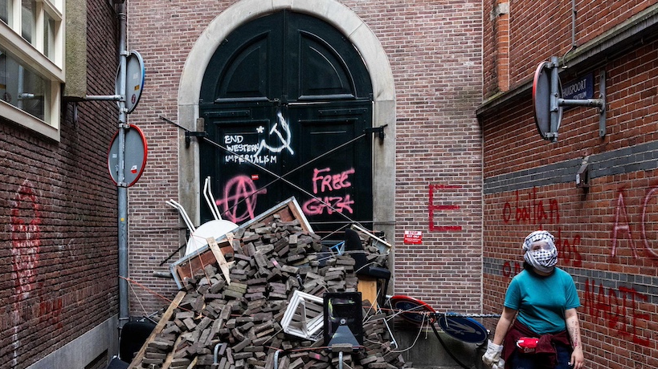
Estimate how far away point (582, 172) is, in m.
7.15
